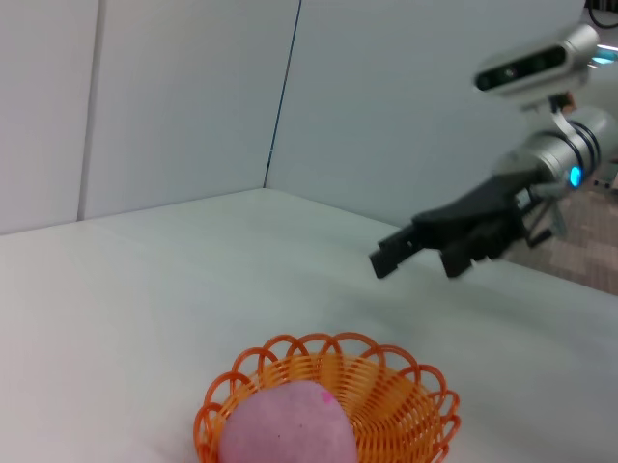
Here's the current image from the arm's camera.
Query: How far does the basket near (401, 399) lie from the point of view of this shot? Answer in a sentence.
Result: Relative to the camera, the basket near (401, 399) sits at a depth of 34.0 centimetres.
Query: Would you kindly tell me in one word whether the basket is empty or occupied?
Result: Occupied
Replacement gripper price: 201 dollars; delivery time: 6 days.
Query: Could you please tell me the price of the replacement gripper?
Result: The replacement gripper costs 201 dollars.
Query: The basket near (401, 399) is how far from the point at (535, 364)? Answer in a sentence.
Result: The point at (535, 364) and the basket near (401, 399) are 20.1 centimetres apart.
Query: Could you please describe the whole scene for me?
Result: An orange basket with a looped rim sits on a white surface, holding a rounded pink object. On the right, a blurry black and white robot arm with a small blue light reaches over the surface. Pale panels stand behind the surface.
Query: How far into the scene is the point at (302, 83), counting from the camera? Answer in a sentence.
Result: By my estimate, the point at (302, 83) is 83.2 centimetres from the camera.
